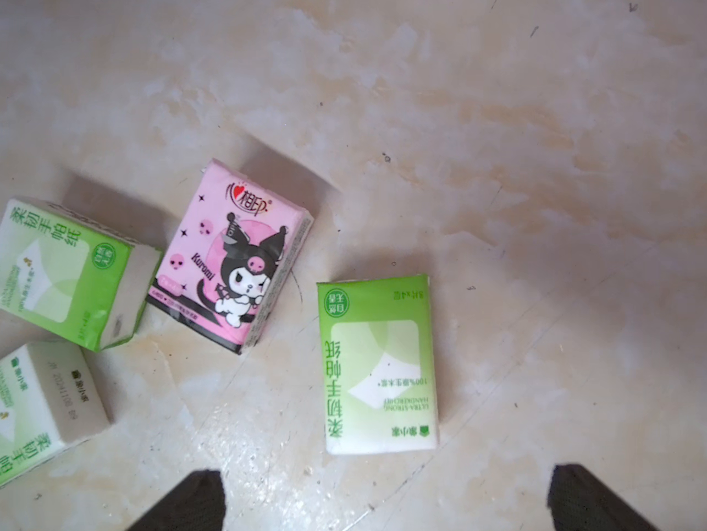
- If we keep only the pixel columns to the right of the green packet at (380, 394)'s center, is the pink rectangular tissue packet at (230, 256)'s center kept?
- No
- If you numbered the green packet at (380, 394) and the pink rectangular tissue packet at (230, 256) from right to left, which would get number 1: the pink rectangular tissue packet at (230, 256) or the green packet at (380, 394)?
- The green packet
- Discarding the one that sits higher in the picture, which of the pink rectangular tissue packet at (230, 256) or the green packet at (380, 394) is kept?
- The green packet
